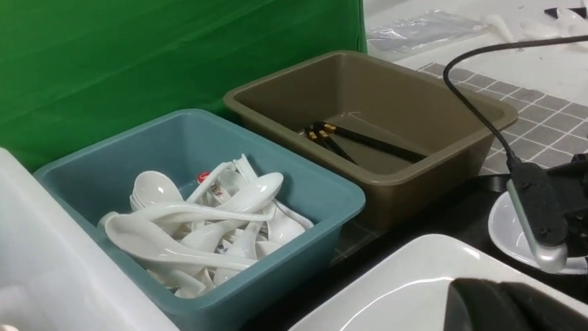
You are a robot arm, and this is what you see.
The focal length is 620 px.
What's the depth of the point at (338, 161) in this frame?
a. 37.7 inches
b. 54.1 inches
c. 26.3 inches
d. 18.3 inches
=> c. 26.3 inches
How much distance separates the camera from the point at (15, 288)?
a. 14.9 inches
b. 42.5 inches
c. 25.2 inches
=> c. 25.2 inches
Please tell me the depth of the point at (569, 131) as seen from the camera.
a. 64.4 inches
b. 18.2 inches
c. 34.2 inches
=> c. 34.2 inches
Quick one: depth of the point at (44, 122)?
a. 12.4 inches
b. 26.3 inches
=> b. 26.3 inches
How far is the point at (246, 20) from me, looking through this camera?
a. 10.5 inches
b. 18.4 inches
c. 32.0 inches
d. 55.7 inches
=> c. 32.0 inches
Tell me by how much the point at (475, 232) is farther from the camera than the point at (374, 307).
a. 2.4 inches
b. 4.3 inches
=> b. 4.3 inches
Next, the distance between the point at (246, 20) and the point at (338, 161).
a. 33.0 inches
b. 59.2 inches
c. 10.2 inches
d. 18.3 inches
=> c. 10.2 inches
